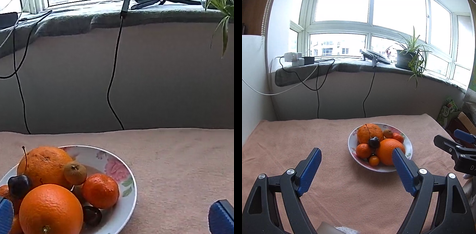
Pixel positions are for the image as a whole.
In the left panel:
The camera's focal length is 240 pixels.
The width of the brownish small fruit seen at column 75, row 172 is 1.0 inches.
